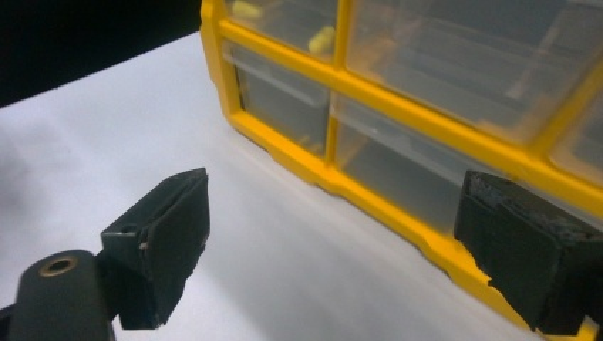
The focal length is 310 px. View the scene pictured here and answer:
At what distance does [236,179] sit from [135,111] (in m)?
0.173

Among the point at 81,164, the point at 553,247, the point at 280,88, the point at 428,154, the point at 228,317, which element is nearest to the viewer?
the point at 553,247

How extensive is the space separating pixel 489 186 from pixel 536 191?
0.338ft

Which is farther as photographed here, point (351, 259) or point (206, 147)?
point (206, 147)

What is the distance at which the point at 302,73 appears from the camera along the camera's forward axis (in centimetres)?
22.1

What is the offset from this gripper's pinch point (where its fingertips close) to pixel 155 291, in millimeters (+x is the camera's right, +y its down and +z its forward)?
(-40, 20, -46)

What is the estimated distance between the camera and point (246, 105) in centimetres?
31.3

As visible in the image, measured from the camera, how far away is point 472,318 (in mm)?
214

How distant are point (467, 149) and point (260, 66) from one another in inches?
6.35

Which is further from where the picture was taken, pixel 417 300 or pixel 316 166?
pixel 316 166

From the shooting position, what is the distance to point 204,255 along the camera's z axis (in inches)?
9.71

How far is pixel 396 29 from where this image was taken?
0.166 m

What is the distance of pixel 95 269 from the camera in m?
0.060

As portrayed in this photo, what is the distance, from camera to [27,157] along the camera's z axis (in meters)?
0.318

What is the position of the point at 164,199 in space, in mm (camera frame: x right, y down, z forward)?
(-33, 7, 75)

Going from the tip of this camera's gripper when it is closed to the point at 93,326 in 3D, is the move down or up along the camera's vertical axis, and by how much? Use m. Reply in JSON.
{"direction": "down", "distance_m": 0.018}

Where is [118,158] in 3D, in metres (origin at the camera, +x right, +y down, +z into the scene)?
(-0.188, -0.012, 0.317)

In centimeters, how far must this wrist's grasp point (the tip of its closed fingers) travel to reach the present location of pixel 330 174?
15.9

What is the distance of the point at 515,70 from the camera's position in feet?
0.455

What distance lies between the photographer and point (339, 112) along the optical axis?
8.44 inches

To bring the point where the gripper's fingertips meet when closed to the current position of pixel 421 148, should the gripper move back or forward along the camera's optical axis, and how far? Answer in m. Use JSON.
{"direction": "forward", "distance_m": 0.073}

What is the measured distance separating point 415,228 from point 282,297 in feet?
0.370

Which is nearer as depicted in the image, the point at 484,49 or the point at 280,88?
the point at 484,49

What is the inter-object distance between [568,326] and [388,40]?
150 millimetres

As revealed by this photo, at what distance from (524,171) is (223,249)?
209 millimetres

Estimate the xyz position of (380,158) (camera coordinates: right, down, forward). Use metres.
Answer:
(0.057, -0.008, 0.224)

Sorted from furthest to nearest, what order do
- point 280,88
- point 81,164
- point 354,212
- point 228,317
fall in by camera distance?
point 81,164 > point 354,212 > point 280,88 > point 228,317
